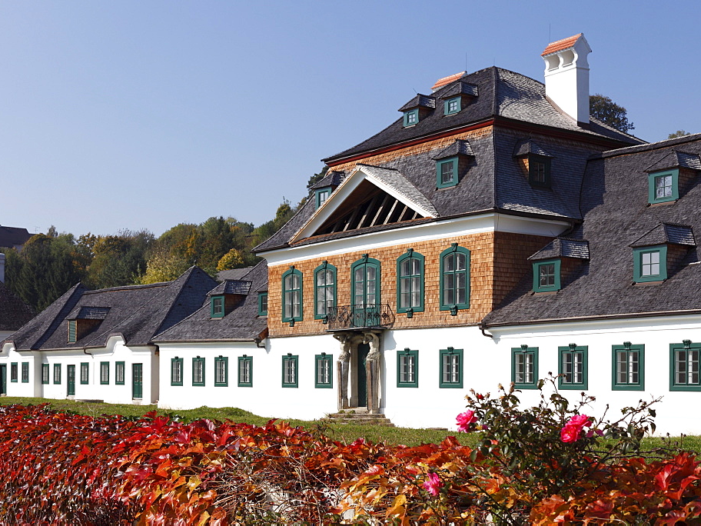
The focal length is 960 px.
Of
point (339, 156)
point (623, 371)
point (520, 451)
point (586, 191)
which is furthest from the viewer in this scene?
point (339, 156)

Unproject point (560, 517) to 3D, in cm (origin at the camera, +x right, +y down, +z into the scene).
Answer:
(117, 142, 536)

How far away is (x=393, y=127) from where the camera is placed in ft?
124

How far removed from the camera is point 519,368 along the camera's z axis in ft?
92.1

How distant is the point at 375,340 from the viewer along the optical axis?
32.9 meters

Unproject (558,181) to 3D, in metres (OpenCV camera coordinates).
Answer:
(6.86, -2.67, 31.75)

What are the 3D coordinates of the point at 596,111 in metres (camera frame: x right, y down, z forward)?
(20.25, -12.45, 79.40)

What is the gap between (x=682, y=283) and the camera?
2510 centimetres

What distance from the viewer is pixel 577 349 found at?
26521 mm

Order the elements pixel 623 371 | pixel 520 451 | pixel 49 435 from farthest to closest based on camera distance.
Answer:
pixel 623 371, pixel 49 435, pixel 520 451

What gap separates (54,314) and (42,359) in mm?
3842

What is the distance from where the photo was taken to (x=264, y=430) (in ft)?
27.1

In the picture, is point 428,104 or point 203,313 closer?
point 428,104

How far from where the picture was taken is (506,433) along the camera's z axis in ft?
19.0

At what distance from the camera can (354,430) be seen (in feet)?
83.6

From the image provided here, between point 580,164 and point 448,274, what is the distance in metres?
6.54

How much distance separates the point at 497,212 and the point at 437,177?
4.18m

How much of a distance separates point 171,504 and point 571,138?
2842 centimetres

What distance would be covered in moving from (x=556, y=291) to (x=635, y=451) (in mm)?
22660

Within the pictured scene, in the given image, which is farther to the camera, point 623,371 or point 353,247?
point 353,247

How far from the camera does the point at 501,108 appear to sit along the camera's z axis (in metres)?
32.6

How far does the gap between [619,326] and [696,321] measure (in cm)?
221
